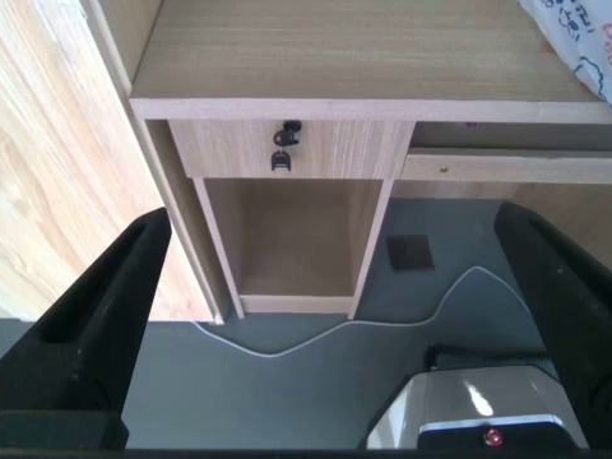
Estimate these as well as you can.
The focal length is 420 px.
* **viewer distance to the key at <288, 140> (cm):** 47.7
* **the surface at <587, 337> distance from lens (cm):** 9.2
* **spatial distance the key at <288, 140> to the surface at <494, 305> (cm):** 84.0
